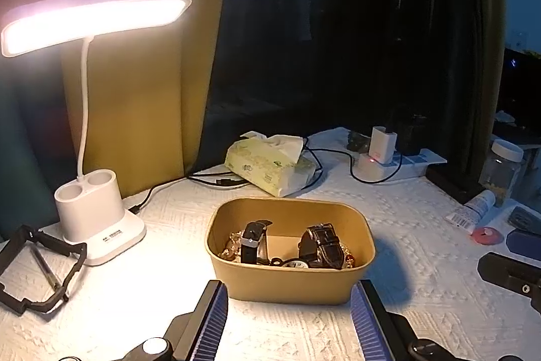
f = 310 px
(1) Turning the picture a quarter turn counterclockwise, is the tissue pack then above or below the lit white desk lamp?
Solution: above
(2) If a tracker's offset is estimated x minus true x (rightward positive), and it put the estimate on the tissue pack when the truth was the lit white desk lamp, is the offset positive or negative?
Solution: positive
